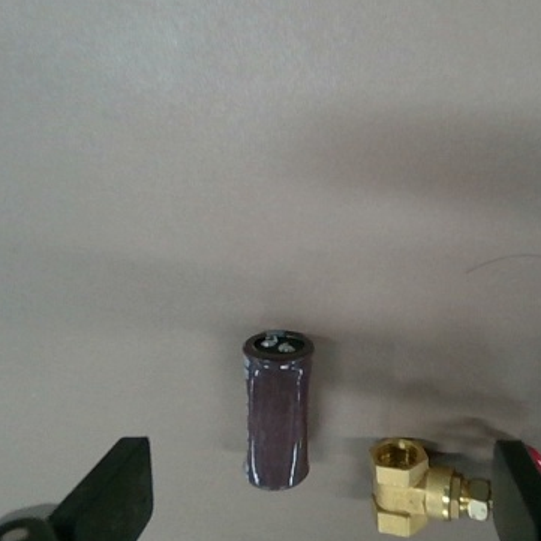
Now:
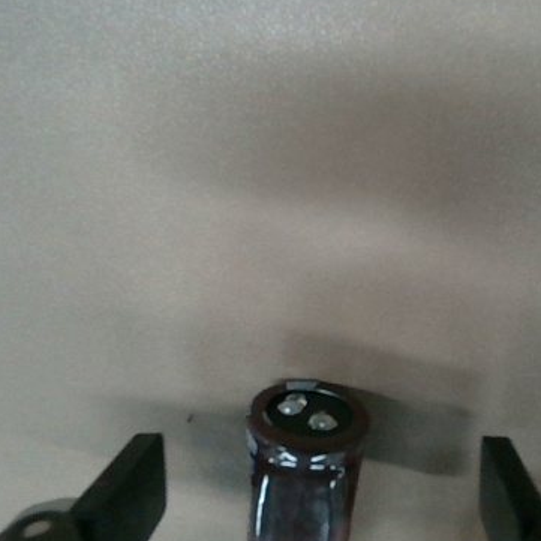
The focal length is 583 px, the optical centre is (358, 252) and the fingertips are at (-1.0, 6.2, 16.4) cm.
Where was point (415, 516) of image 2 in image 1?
[351, 414]
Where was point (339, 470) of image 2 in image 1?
[298, 371]
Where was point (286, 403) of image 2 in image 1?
[266, 341]
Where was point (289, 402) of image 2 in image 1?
[268, 341]
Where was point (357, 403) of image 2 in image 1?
[307, 339]
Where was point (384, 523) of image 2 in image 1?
[333, 420]
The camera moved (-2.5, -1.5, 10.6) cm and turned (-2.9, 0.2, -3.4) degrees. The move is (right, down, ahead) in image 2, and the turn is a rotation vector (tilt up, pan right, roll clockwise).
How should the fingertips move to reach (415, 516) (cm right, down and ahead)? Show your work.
In image 1: (351, 414)
Lens distortion: small
Without the rotation = (351, 414) rotated by (2.9, -0.2, 3.4) degrees = (340, 382)
Parallax in y = 382 − 516 = -134 px
Pixels from centre = 382 − 252 = 130 px
Depth = (focal length × move down − pixels from centre × move ahead) ÷ parallax = (583 × (-1.5) − 130 × 10.6) ÷ (-134) = (-874.5 − 1378) ÷ (-134) = -2252.5 ÷ (-134) = 16.8 cm
Right of the camera = (x − centre x) × depth ÷ focal length = (415 − 358) × 16.8 ÷ 583 = 1.6 cm
Down from the camera = (y − centre y) × depth ÷ focal length = (516 − 252) × 16.8 ÷ 583 = 7.6 cm
From the fingertips = (right, down, depth) − fingertips = (1.6, 7.6, 16.8) − (-1.0, 6.2, 16.4) = (2.6, 1.4, 0.4) cm
If I closed now, would that point be between the fingertips? maybe
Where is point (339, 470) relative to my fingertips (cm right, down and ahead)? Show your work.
In image 1: (298, 371)
Lens distortion: small
Without the rotation = (298, 371) rotated by (2.9, -0.2, 3.4) degrees = (290, 337)
Parallax in y = 337 − 470 = -133 px
Pixels from centre = 337 − 252 = 85 px
Depth = (focal length × move down − pixels from centre × move ahead) ÷ parallax = (583 × (-1.5) − 85 × 10.6) ÷ (-133) = (-874.5 − 901) ÷ (-133) = -1775.5 ÷ (-133) = 13.3 cm
Right of the camera = (x − centre x) × depth ÷ focal length = (339 − 358) × 13.3 ÷ 583 = -0.4 cm
Down from the camera = (y − centre y) × depth ÷ focal length = (470 − 252) × 13.3 ÷ 583 = 5.0 cm
From the fingertips = (right, down, depth) − fingertips = (-0.4, 5.0, 13.3) − (-1.0, 6.2, 16.4) = (0.6, -1.2, -3.1) cm
If I closed now, would that point be between the fingertips? maybe
